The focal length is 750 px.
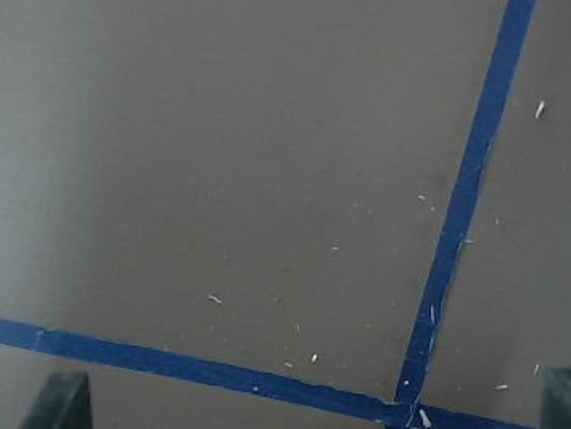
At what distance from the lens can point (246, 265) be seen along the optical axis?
281 millimetres

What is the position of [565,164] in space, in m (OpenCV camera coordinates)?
(0.104, -0.019, 0.282)

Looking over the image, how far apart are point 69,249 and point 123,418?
2.71 inches

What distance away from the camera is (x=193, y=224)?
277 mm

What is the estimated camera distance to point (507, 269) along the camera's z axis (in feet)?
0.946

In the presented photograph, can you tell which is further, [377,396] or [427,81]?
[377,396]

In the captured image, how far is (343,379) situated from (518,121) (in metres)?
0.118

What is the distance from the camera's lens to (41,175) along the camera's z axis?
270 mm

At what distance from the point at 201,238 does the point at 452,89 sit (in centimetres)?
10.7

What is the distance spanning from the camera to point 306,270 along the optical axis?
0.283 m

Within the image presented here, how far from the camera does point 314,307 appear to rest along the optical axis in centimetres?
28.6

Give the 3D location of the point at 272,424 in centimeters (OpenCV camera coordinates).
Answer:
(-0.5, 8.2, 29.3)

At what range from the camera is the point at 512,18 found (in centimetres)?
27.1

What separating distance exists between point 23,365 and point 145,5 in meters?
0.141

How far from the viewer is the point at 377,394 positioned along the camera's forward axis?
11.58 inches

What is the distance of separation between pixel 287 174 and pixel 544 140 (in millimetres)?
96

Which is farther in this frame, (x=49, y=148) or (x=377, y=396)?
(x=377, y=396)

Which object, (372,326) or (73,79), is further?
(372,326)

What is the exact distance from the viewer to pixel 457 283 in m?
0.288

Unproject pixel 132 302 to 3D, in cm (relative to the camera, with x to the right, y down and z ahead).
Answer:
(-5.7, 3.3, 28.1)

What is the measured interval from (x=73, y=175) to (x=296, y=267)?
89mm
